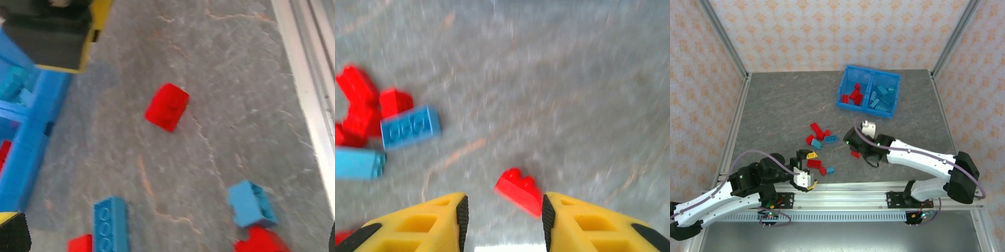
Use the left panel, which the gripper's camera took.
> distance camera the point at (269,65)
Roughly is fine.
31 centimeters.
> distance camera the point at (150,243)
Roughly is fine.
32 centimeters.
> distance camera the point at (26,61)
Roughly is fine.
63 centimeters.
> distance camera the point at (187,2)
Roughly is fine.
43 centimeters.
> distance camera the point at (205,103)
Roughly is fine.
34 centimeters.
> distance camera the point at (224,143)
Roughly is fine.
31 centimeters.
